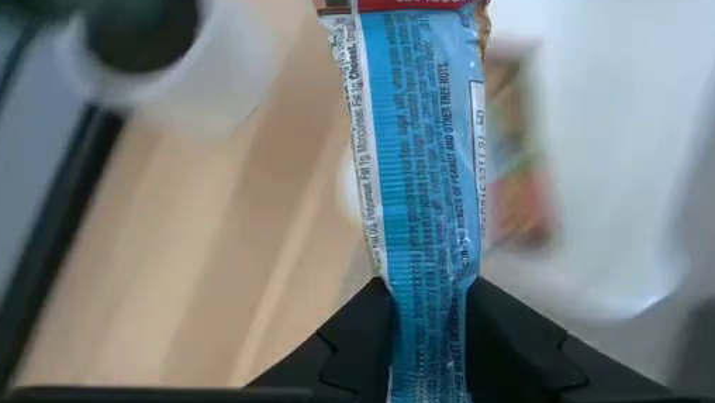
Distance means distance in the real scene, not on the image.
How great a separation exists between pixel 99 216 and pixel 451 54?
299mm

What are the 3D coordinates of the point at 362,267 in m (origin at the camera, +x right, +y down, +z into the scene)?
(0.003, 0.040, 0.276)

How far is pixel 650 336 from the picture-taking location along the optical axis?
0.781 ft

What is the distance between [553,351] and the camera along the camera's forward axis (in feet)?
0.214

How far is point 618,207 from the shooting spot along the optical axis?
0.829ft

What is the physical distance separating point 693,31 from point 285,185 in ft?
0.863

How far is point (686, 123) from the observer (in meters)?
0.257

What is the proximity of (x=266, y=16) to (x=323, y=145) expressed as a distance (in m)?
0.107

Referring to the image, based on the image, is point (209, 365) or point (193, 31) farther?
point (209, 365)

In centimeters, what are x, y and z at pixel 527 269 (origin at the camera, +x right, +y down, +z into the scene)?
(9.4, 3.8, 25.0)

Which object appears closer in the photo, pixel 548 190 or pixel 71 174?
pixel 548 190

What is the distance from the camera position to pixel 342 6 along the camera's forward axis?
101 millimetres

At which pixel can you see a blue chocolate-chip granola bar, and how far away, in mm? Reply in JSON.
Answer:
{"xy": [421, 141], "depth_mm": 96}

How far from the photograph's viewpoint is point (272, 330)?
27.8cm

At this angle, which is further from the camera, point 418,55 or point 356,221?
point 356,221

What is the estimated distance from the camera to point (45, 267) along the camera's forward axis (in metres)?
0.308

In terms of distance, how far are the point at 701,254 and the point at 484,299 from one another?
0.737 feet

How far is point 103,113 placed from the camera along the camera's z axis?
1.038 ft
